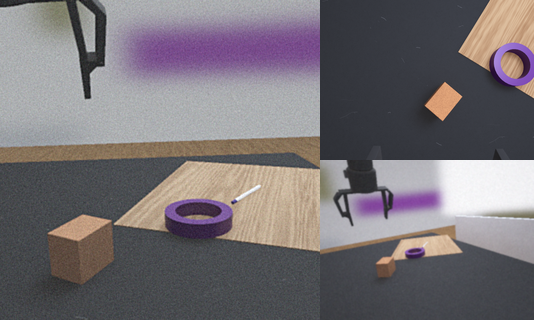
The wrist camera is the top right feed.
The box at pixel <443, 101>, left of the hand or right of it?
right
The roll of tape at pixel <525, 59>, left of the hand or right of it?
right
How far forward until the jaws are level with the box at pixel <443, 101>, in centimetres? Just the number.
17.0
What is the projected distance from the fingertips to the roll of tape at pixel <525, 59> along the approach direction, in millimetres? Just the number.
274
